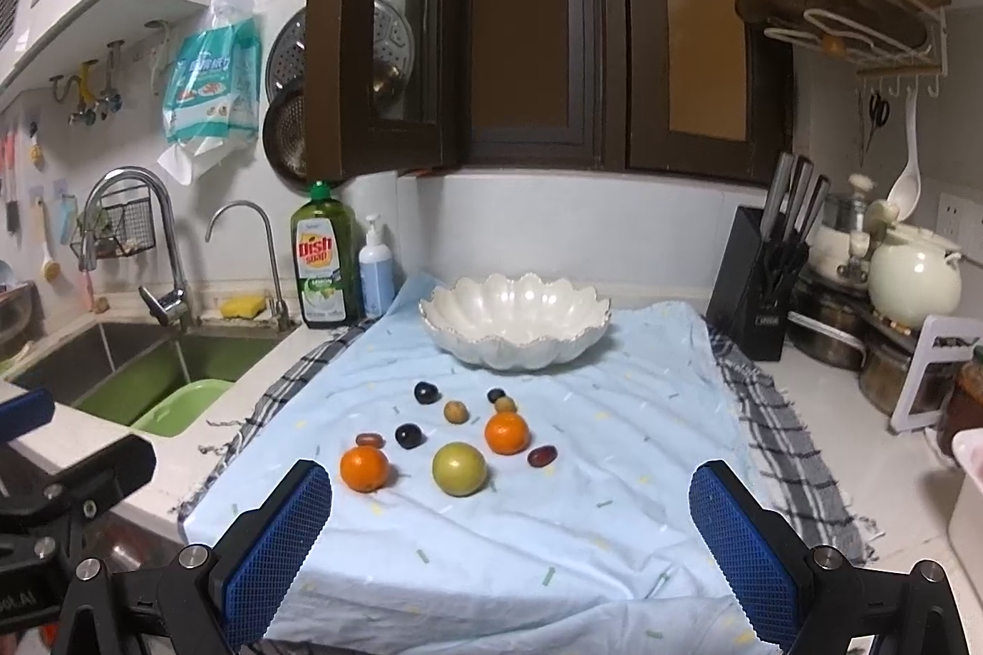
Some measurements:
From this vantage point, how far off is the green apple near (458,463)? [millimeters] 370 millimeters
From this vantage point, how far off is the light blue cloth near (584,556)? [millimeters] 303 millimeters
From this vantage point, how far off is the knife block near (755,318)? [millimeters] 608 millimeters
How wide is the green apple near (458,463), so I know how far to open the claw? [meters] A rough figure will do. 0.05 meters
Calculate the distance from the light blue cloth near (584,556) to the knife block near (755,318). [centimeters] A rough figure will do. 48 centimeters
